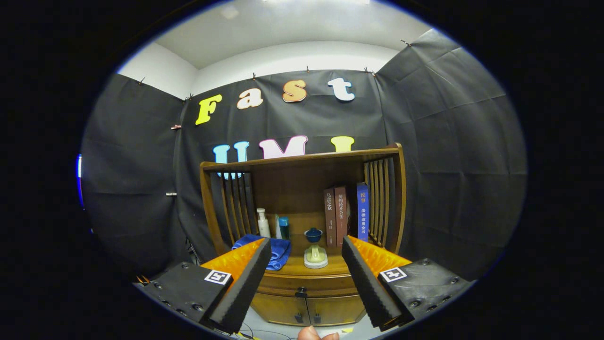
[request] The surface at [422, 204] or the surface at [248, 149]: which one is nearer the camera?
(1) the surface at [248, 149]
(2) the surface at [422, 204]
[reply] 2
[request] Depth to the surface at [230, 179], please.
(1) 112.8 centimetres
(2) 12.2 centimetres
(3) 25.6 centimetres
(4) 53.7 centimetres
[reply] 4
[request] Depth to the surface at [189, 145], please.
(1) 105.6 centimetres
(2) 396.3 centimetres
(3) 54.6 centimetres
(4) 204.6 centimetres
[reply] 1
[request] distance camera the surface at [214, 83]
(1) 14.3 centimetres
(2) 28.4 centimetres
(3) 112.8 centimetres
(4) 56.6 centimetres
[reply] 3
[request] How far does the surface at [229, 140] lie from the point of view of this shot?
(1) 105.6 centimetres
(2) 206.9 centimetres
[reply] 1
[request] Could you tell me how far apart the surface at [248, 149] and the surface at [189, 145] really are?
(1) 130.5 centimetres
(2) 62.0 centimetres
[reply] 2
[request] Quick one: depth of the surface at [241, 159]?
(1) 474.2 centimetres
(2) 104.1 centimetres
(3) 1011.9 centimetres
(4) 222.2 centimetres
[reply] 2
[request] The surface at [229, 140] and the surface at [214, 83]: distance?
(1) 88.6 centimetres
(2) 149.0 centimetres
[reply] 1
